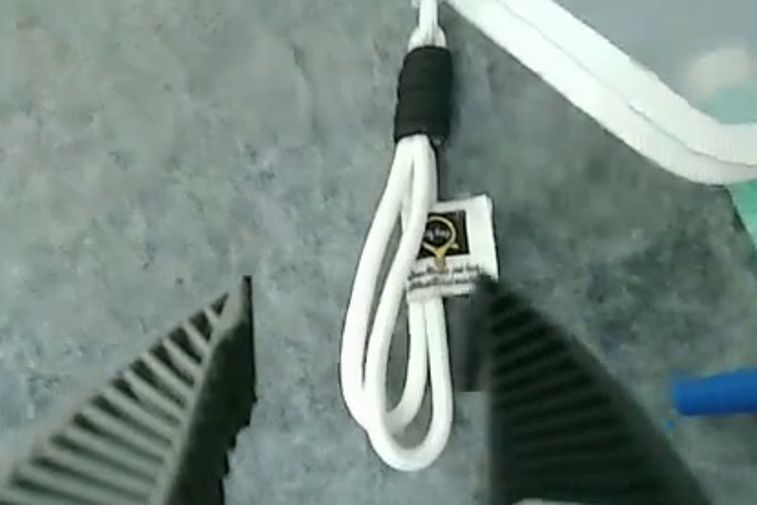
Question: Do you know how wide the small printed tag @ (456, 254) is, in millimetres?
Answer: I'd put it at 21 millimetres.

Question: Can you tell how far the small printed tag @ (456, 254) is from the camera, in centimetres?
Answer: Around 23.7 centimetres.

